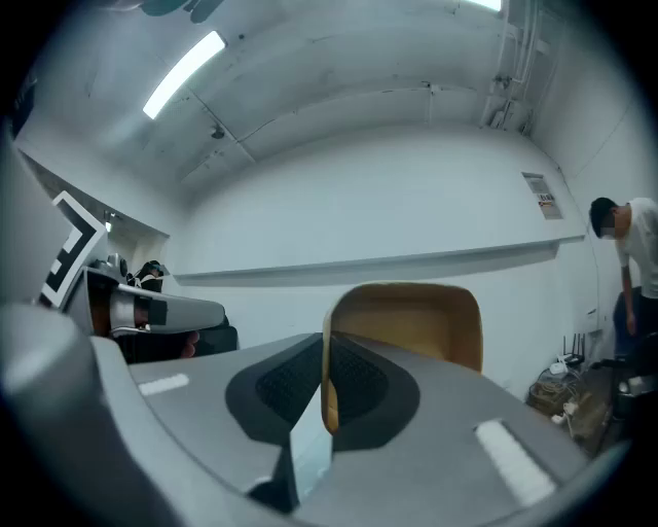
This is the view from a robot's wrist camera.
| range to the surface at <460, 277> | 1038 millimetres |
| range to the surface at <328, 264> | 1271 millimetres |
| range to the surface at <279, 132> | 1585 millimetres |
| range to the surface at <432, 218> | 1073 millimetres |
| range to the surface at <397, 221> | 1152 millimetres |
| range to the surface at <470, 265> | 1033 millimetres |
